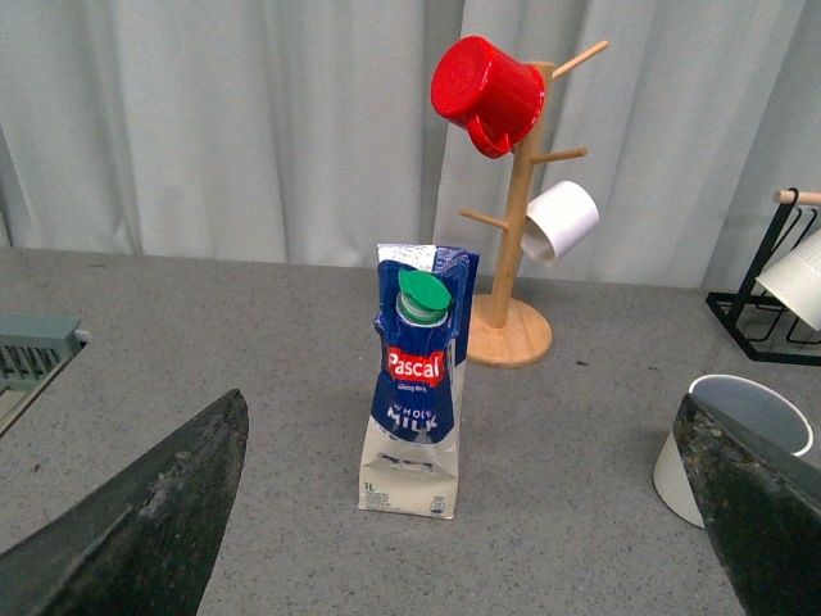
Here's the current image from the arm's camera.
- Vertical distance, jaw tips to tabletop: 28 cm
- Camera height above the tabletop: 35 cm
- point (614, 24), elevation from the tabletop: 32 cm
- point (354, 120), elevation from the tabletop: 20 cm
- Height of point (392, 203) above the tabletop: 10 cm
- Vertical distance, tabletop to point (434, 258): 20 cm
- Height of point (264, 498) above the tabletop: 0 cm
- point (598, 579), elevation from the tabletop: 0 cm
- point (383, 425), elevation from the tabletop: 11 cm
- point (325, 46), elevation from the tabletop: 28 cm
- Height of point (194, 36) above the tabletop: 28 cm
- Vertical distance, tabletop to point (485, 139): 24 cm
